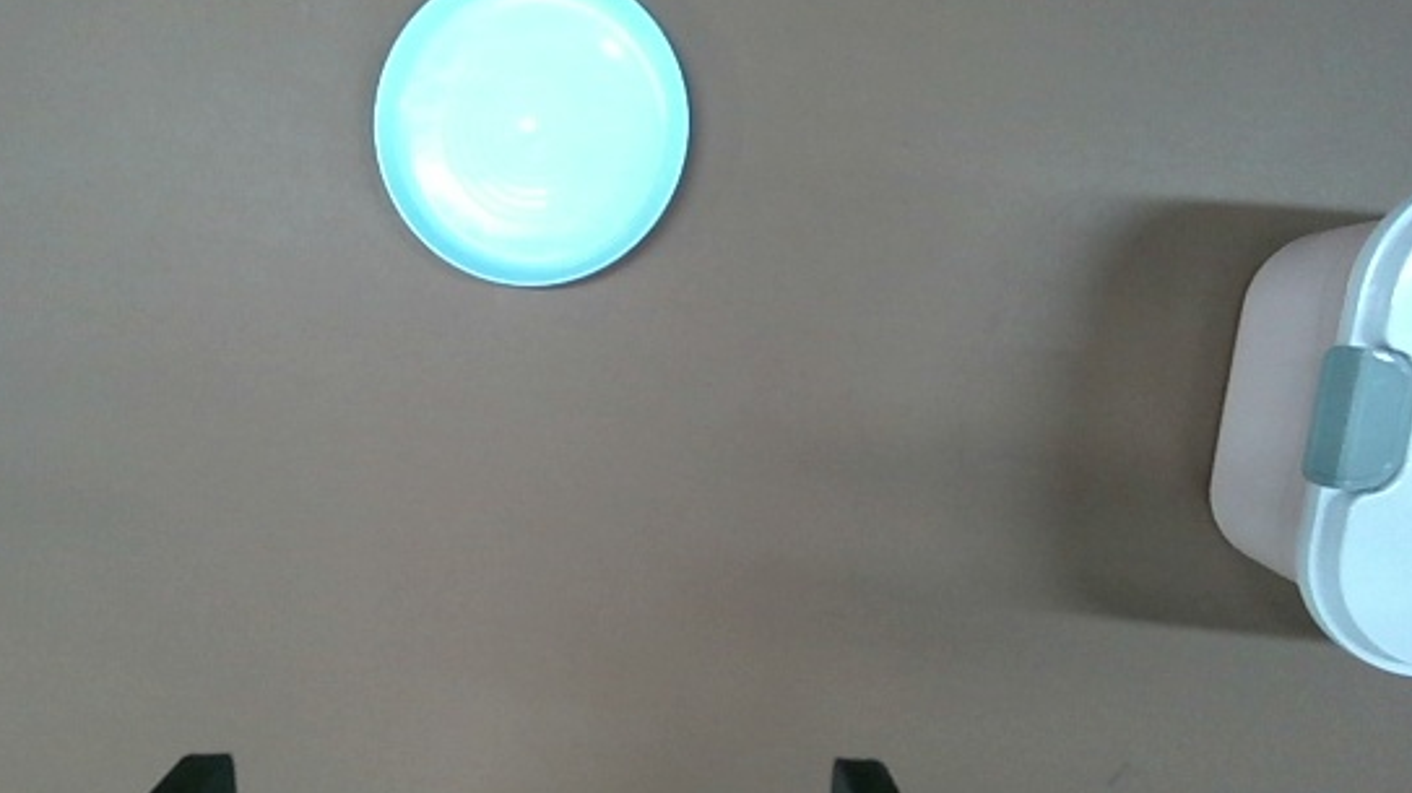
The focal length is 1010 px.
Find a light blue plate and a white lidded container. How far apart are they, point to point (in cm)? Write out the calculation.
Light blue plate: pixel (531, 123), depth: about 59.7 cm
White lidded container: pixel (1348, 453), depth: about 45.3 cm
Offset across the image: about 42.6 cm
Depth offset = 59.7 - 45.3 = 14.4 cm
Distance = sqrt(offset across the image^2 + depth offset^2) = sqrt(42.6^2 + 14.4^2) = 45.0 cm
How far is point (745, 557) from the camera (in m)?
0.636
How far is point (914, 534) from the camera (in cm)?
62.8
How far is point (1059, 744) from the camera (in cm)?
64.2
